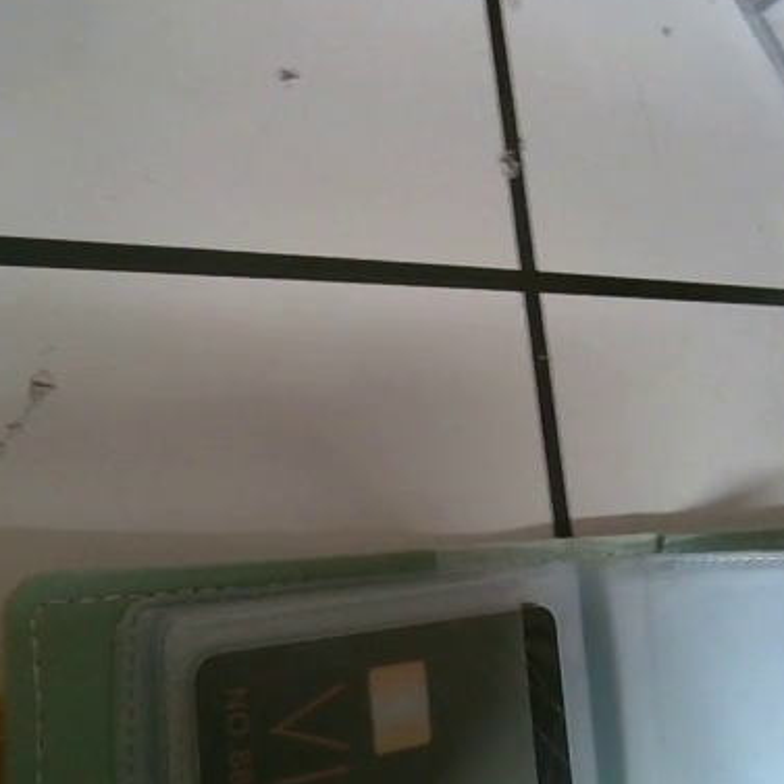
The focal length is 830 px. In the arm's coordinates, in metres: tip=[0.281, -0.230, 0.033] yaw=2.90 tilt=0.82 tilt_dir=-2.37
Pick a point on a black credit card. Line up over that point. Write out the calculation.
Black credit card: pixel (385, 780)
Going straight down, the gripper lands at: (379, 729)
Gap right in the image ≈ 0.001 m
Gap up in the image ≈ -0.006 m
Image right, in the arm's axes = (cos(yaw), sin(yaw)) = (cos(2.90), sin(2.90)) = (-0.971, 0.239)
Image up, in the arm's axes = (-sin(yaw), cos(yaw)) = (-0.239, -0.971)
Move = gap right × image right + gap up × image up = 0.001 × (-0.971, 0.239) + (-0.006) × (-0.239, -0.971) = (0.000, 0.006) m
Target = tip + move = (0.281, -0.230) + (0.000, 0.006) = (0.281, -0.224) m
Distance to move = √(0.000² + 0.006²) = 0.006 m
Lined up already (within 0.02 m)? 0.006 < 0.02, so yes
